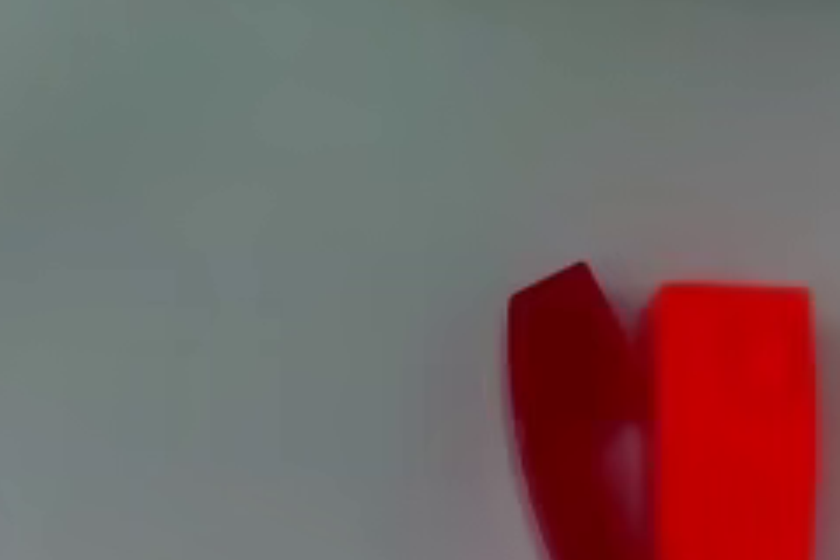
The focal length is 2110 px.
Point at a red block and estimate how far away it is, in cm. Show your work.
Location: (729, 348)
Edges: (652, 442), (817, 442)
Size in pixels = 817 − 652 = 165 px
Actual size ≈ 1.7 cm
Depth = focal length × actual size / size in pixels = 2110 × 1.7 / 165 = 21.7 cm
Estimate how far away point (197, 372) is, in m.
0.247
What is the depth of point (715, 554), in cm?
22.5
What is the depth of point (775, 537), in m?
0.224
